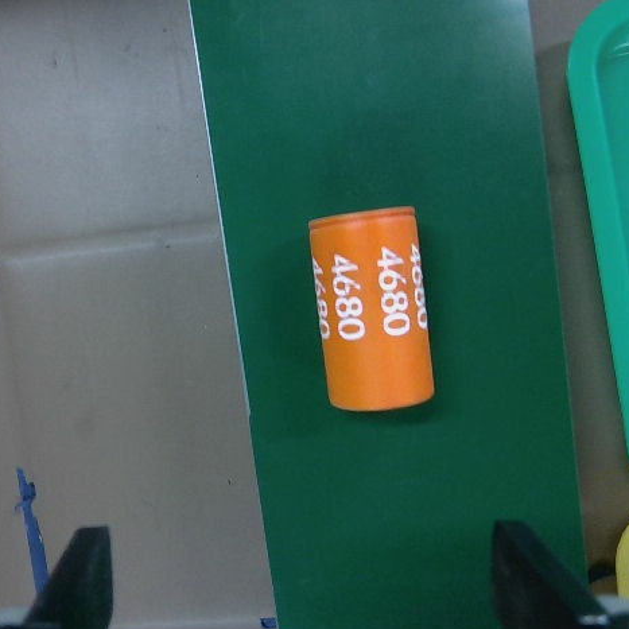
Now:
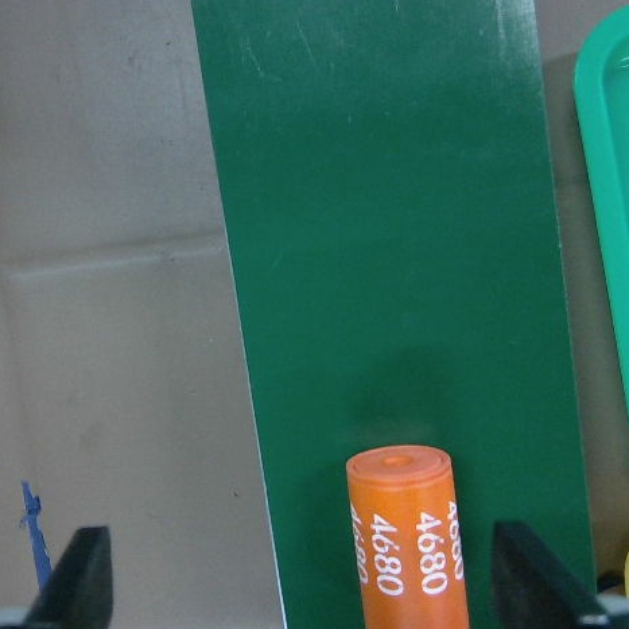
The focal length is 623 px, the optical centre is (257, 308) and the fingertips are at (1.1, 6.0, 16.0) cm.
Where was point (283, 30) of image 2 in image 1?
[281, 9]
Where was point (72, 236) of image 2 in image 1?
[68, 222]
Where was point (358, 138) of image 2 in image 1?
[352, 122]
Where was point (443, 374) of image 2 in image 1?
[437, 365]
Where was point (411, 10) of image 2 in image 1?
out of view
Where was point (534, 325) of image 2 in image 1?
[525, 314]
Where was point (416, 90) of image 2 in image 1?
[410, 76]
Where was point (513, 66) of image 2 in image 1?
[506, 55]
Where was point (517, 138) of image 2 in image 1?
[509, 126]
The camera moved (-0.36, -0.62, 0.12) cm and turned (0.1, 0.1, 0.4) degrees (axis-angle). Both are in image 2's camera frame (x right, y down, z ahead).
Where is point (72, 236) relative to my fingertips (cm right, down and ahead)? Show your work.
In image 1: (68, 222)
Lens distortion: small, but the point shifts too little to triangulate reliably
Depth ≈ 37.4 cm
Right of the camera = (x - centre x) × depth / focal length = (72 - 257) × 37.4 / 623 = -11.1 cm
Down from the camera = (y - centre y) × depth / focal length = (236 - 308) × 37.4 / 623 = -4.3 cm
Offset = (right, down, depth) - fingertips = (-11.1, -4.3, 37.4) - (1.1, 6.0, 16.0) = (-12.2, -10.3, 21.4) cm
Is that point where the fingertips would close? no
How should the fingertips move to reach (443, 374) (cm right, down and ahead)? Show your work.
In image 1: (437, 365)
Lens distortion: small
With the camera's turn undone = (437, 365) rotated by (-0.1, -0.1, -0.4) degrees = (436, 365)
Disparity in y = 365 - 374 = -9 px, too small to triangulate
Depth ≈ 28.7 cm
Right of the camera = (x - centre x) × depth / focal length = (443 - 257) × 28.7 / 623 = 8.6 cm
Down from the camera = (y - centre y) × depth / focal length = (374 - 308) × 28.7 / 623 = 3.0 cm
Offset = (right, down, depth) - fingertips = (8.6, 3.0, 28.7) - (1.1, 6.0, 16.0) = (7.5, -3.0, 12.7) cm
Is that point where the fingertips would close? no
